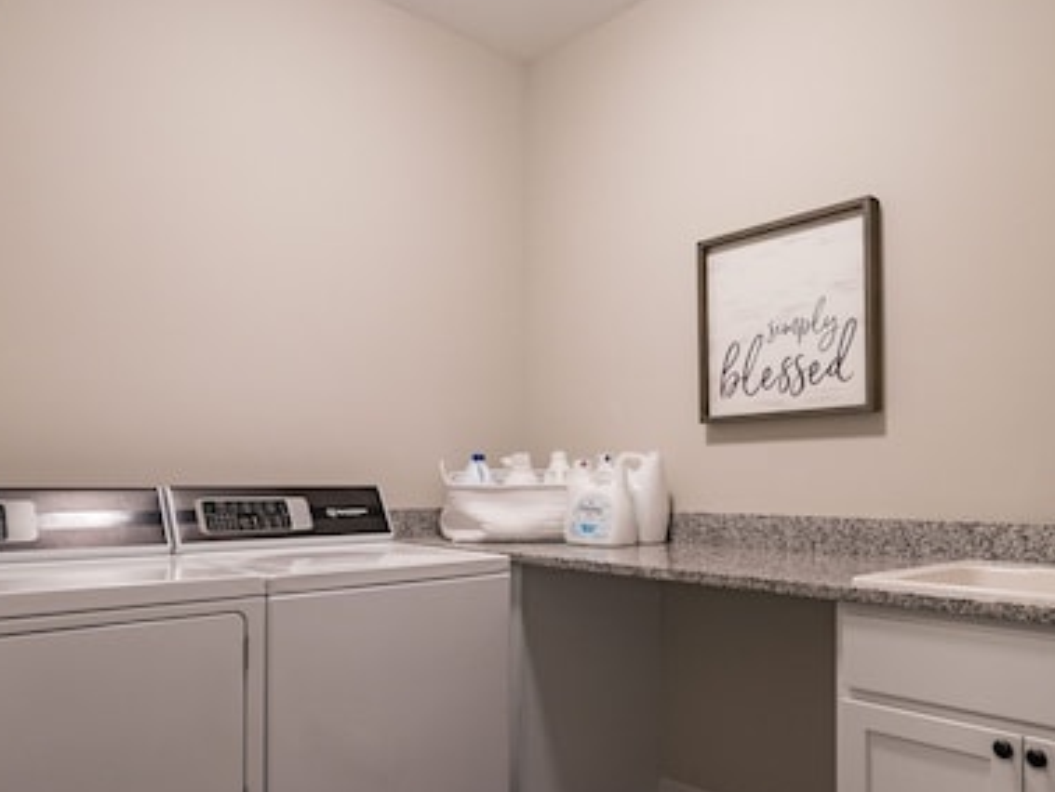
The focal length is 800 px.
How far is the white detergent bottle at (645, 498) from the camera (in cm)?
245.9
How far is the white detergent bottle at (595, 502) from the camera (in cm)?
238.3
